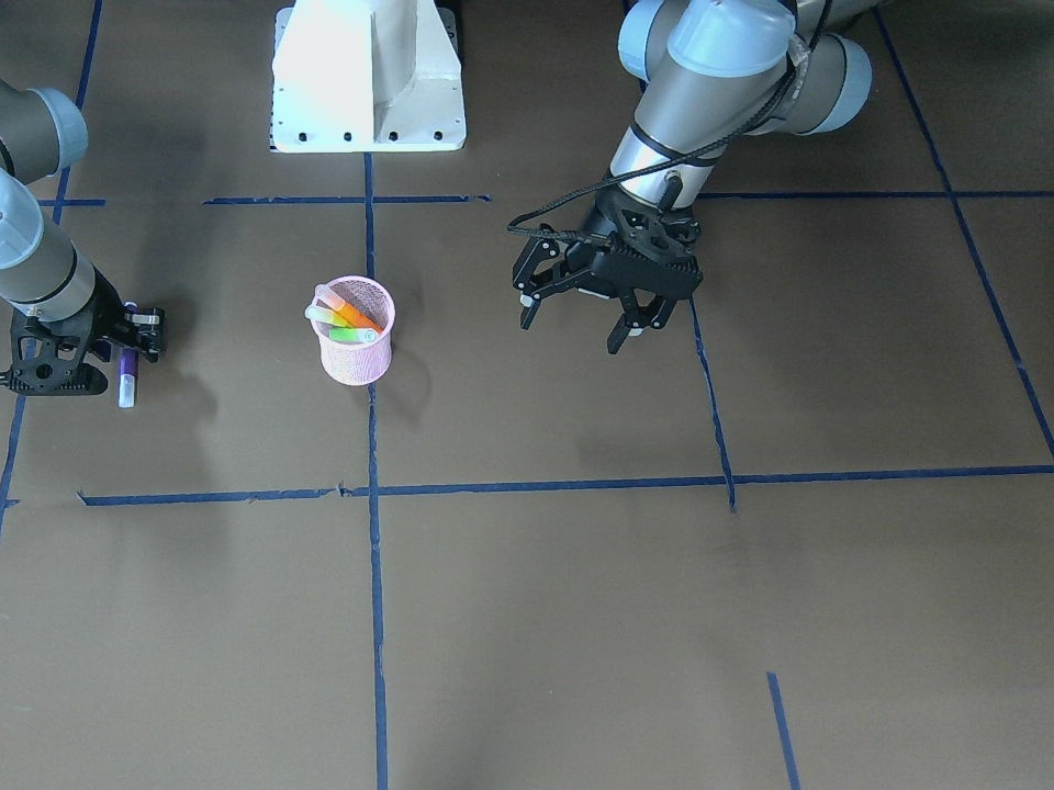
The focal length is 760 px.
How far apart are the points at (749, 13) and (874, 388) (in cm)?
58.1
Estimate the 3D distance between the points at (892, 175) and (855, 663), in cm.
68.4
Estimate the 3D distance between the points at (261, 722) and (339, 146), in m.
0.716
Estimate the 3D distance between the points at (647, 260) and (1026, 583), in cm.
62.3
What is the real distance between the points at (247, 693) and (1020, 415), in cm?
94.9
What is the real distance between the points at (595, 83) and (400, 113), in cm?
30.0
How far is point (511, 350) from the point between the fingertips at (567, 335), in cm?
17.2
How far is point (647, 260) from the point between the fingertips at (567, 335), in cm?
18.4
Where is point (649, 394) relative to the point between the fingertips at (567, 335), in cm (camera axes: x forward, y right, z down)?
15.1, 12.6, 5.7
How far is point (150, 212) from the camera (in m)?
0.975
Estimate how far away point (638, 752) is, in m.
0.739
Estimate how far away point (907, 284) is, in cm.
97.9
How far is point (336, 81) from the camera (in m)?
1.031
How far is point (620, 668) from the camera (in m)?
0.771
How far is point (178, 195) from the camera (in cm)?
98.6
